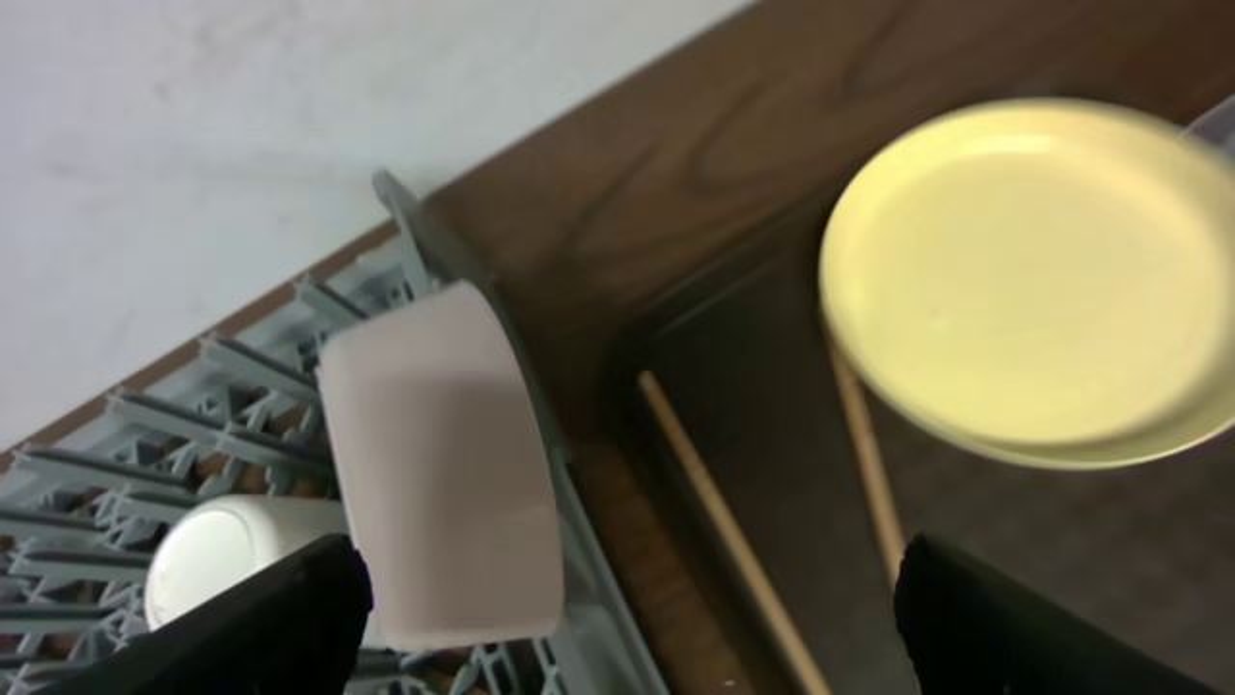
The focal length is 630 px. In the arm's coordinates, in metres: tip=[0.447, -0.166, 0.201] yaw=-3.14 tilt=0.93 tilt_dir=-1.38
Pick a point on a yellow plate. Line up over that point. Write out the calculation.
Yellow plate: at (1027, 263)
Spot straight below the gripper: (730, 623)
Error right in the picture ≈ 0.152 m
Error up in the picture ≈ 0.158 m
Picture right, in the arm's axes = (cos(yaw), sin(yaw)) = (cos(-3.14), sin(-3.14)) = (-1.000, -0.002)
Picture up, in the arm's axes = (-sin(yaw), cos(yaw)) = (0.002, -1.000)
Move = error right × picture right + error up × picture up = 0.152 × (-1.000, -0.002) + 0.158 × (0.002, -1.000) = (-0.152, -0.158) m
Target = tip + move = (0.447, -0.166) + (-0.152, -0.158) = (0.295, -0.324) m
Distance to move = √((-0.152)² + (-0.158)²) = 0.219 m
Lined up before moving (within 0.02 m)? 0.219 ≥ 0.02, so no
